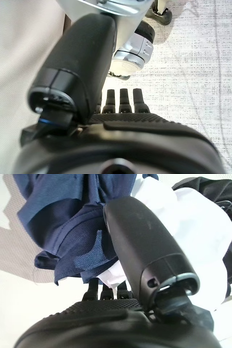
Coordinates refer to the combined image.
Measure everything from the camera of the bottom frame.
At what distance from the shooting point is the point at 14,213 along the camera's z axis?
0.685ft

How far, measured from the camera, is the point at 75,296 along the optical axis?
1.032 feet

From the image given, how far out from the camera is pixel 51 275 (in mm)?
268

